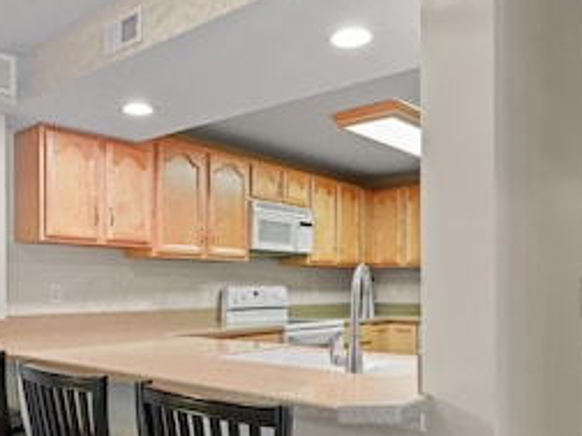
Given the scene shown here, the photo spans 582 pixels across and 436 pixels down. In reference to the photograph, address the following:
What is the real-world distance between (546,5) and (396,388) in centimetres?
115

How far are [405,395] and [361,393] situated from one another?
111 millimetres

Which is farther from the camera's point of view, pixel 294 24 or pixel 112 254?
pixel 112 254

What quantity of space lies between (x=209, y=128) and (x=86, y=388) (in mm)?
3042

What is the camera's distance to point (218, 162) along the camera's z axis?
4389 millimetres

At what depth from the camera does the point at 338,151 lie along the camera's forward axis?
5.11m

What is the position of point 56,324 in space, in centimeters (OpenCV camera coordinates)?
(-138, 63, 347)

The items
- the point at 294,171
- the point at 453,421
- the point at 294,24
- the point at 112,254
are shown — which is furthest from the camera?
the point at 294,171

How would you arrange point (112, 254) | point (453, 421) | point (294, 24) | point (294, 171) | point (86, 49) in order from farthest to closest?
point (294, 171) > point (112, 254) > point (86, 49) > point (294, 24) > point (453, 421)

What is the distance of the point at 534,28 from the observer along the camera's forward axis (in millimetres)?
1804

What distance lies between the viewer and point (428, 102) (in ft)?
5.33

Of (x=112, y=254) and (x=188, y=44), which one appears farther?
(x=112, y=254)

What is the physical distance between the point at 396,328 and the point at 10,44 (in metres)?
4.24

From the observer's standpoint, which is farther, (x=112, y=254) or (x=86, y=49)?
(x=112, y=254)

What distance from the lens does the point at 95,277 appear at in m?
3.81

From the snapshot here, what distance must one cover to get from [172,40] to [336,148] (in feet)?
9.36

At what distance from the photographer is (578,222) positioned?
2155 millimetres

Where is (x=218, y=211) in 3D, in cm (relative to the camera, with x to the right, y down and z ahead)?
(-53, -3, 433)

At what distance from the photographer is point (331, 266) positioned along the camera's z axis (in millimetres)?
6072

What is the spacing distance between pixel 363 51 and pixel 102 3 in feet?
3.41

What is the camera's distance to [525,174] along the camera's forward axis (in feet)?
5.53

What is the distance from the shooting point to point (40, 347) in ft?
10.0

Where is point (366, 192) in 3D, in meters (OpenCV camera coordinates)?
(0.69, -0.21, 6.22)
